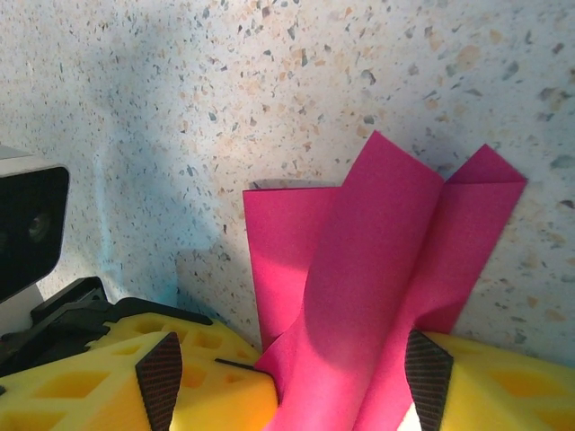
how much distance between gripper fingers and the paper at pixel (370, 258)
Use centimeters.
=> 3.3 centimeters.
